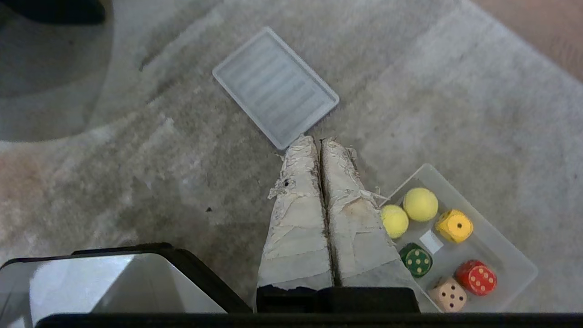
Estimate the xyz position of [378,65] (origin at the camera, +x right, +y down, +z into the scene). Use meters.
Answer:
(0.202, -0.235, 0.685)

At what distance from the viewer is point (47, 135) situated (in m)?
0.737

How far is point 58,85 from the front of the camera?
765mm

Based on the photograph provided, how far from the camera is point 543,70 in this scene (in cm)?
64.5

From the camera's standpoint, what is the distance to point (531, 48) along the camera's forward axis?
0.659 meters

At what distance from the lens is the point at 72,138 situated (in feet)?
2.388

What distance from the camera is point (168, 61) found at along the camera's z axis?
74.4cm

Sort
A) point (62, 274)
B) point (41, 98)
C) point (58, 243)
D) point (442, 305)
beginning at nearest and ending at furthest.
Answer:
1. point (62, 274)
2. point (442, 305)
3. point (58, 243)
4. point (41, 98)

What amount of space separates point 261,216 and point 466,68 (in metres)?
0.572

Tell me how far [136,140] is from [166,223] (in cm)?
21.9

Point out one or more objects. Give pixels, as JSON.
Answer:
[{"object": "clear box", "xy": [510, 255]}]

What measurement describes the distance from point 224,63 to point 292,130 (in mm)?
244

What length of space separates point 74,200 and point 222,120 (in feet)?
1.313

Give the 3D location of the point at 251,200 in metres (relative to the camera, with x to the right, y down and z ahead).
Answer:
(-0.091, 0.077, 0.650)

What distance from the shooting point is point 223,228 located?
643 mm

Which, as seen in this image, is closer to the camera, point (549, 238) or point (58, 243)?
point (549, 238)

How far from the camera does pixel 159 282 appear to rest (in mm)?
390

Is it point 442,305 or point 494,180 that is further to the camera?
point 494,180
